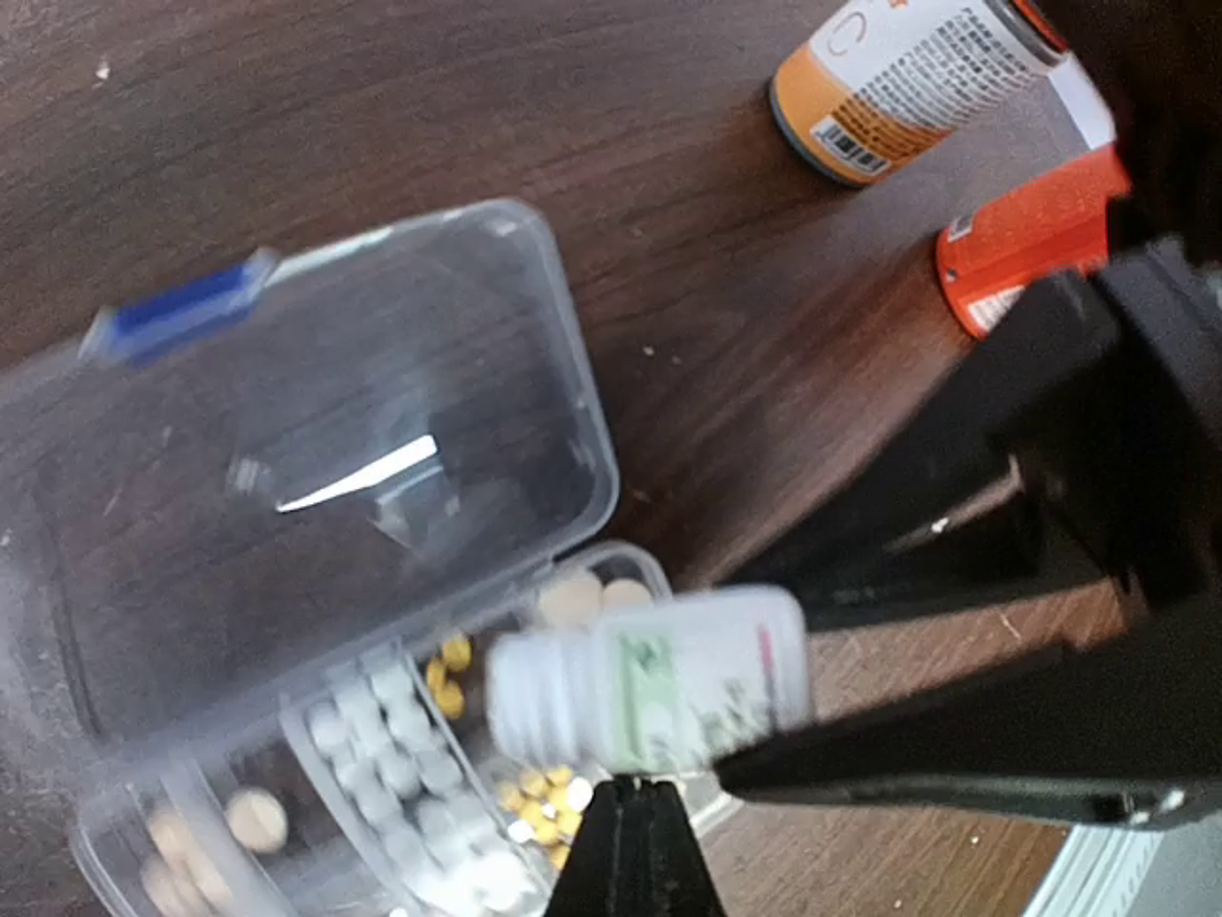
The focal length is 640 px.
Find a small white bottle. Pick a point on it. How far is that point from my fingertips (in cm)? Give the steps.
Where the fingertips would meet: at (634, 811), depth ≈ 9.3 cm
Small white bottle: at (669, 686), depth ≈ 8.6 cm
Forward = object depth − fingertip depth = 8.6 − 9.3 = -0.7 cm
Right of the fingertips ≈ 0.5 cm
Down from the fingertips ≈ -2.4 cm
Distance = √(forward² + right² + down²) = √((-0.7)² + 0.5² + (-2.4)²) = 2.5 cm
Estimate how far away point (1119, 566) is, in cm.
9.2
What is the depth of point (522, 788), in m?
0.120
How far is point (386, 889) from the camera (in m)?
0.106
